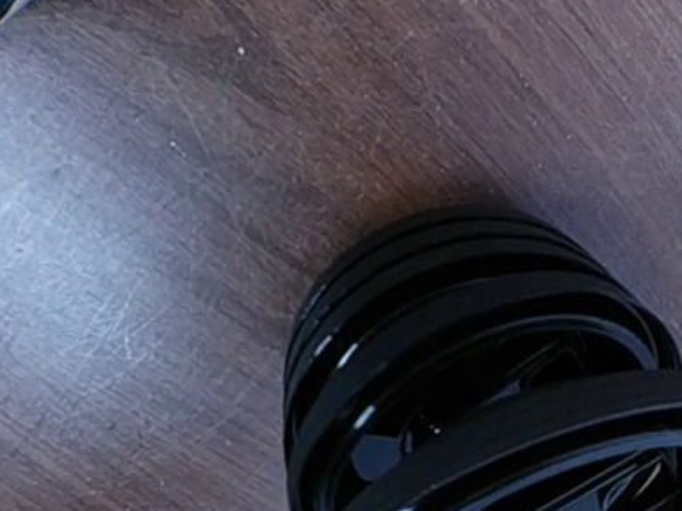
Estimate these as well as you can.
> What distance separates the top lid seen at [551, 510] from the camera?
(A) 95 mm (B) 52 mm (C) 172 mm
(A)
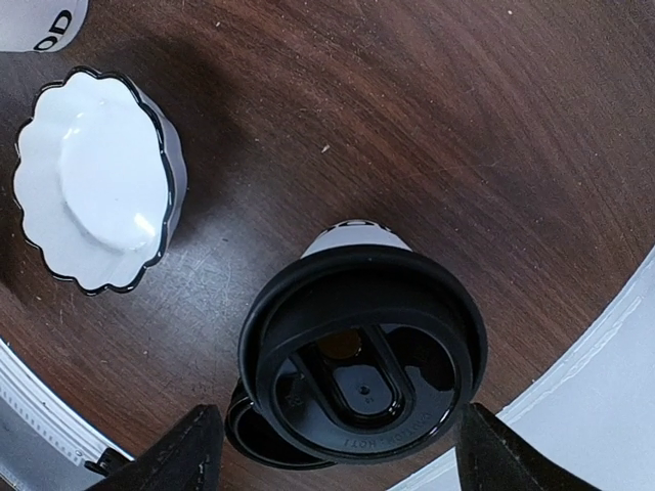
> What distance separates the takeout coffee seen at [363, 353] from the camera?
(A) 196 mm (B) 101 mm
(B)
